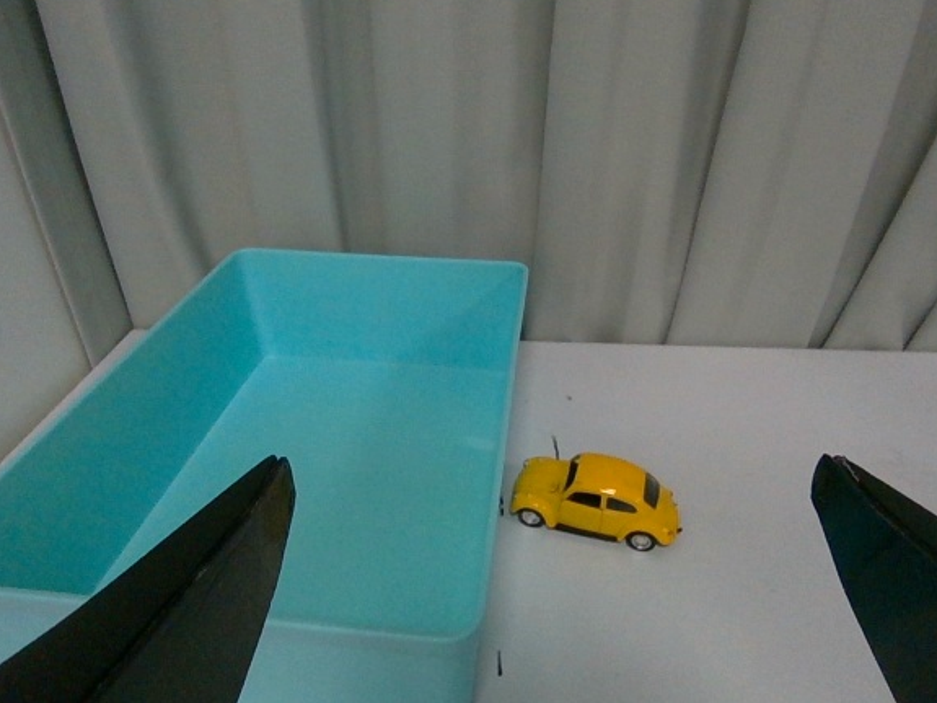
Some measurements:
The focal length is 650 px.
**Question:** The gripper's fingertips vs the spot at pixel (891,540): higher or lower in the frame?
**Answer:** In the frame, the gripper's fingertips appear higher than the spot at pixel (891,540).

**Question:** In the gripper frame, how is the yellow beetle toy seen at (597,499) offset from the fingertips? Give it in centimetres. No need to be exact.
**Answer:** It's 6 centimetres to the right, 22 centimetres down and 21 centimetres forward in the gripper's frame.

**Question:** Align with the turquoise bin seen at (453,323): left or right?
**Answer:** Left, judging by the image.

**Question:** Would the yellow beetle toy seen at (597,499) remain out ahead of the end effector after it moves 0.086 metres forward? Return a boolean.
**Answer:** True

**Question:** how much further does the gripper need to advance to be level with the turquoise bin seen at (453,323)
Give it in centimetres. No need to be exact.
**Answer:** Roughly 39 centimetres.

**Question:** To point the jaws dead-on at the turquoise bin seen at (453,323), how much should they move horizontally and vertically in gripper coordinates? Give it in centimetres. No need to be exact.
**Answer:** The alignment correction needed for the turquoise bin seen at (453,323) in the gripper frame is 3 centimetres to the left and 20 centimetres down.

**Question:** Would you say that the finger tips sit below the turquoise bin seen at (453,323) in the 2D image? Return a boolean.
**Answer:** True.

